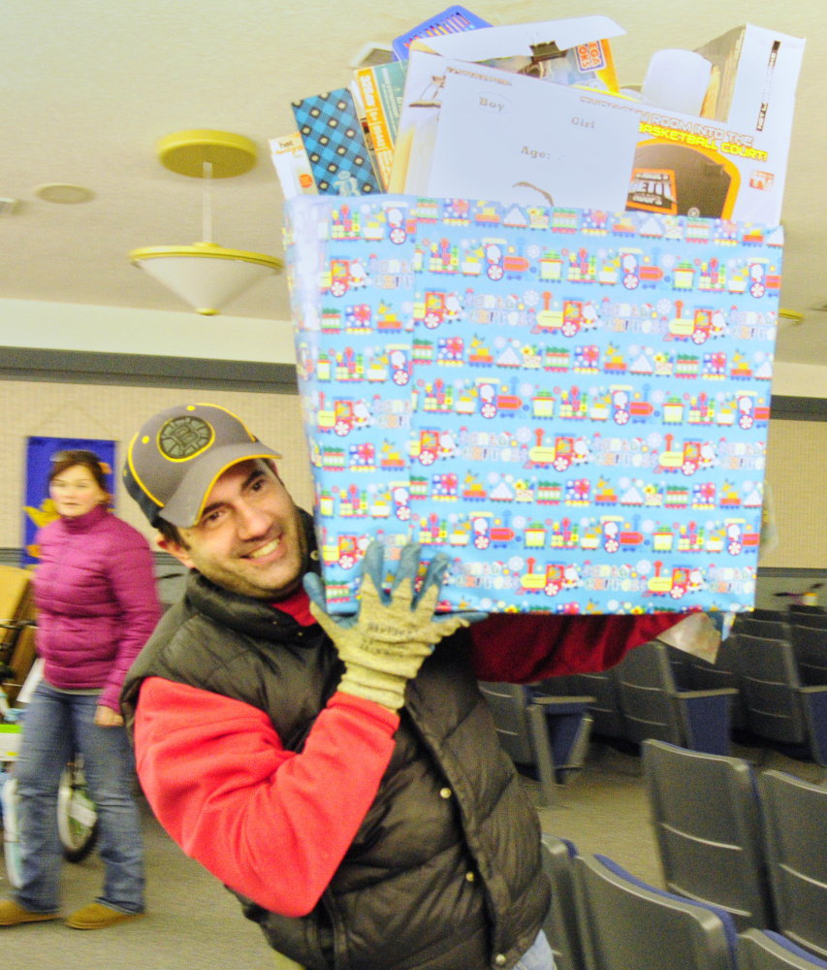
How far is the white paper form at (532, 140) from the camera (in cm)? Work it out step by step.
Edges: (436, 132), (634, 151)
Physical size ≈ 21.7 cm
Size in pixels = √((634 - 436)² + (151 - 132)²) = 199 px
Focal length ≈ 910 px
Depth = focal length · physical size / size in pixels = 910 · 21.7 / 199 = 99.2 cm
